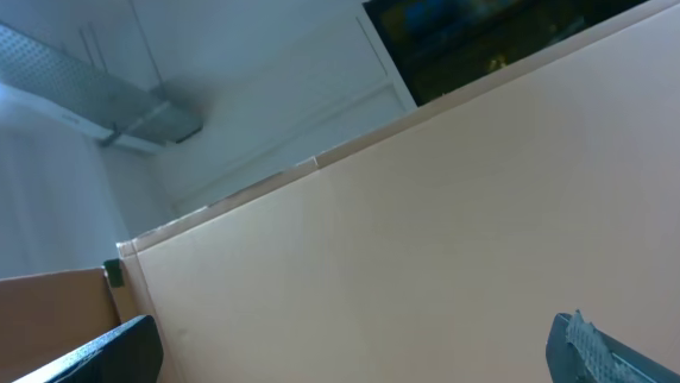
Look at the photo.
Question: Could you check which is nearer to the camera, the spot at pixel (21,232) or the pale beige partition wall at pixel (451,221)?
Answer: The pale beige partition wall at pixel (451,221).

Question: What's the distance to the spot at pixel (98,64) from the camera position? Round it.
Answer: 257 centimeters.

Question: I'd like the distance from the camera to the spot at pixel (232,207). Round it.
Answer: 92 centimeters.

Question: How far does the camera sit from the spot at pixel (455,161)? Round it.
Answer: 83 centimeters.

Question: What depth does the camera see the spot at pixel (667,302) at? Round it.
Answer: 71 centimeters.

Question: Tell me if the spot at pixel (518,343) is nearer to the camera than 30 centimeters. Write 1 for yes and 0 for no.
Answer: 0

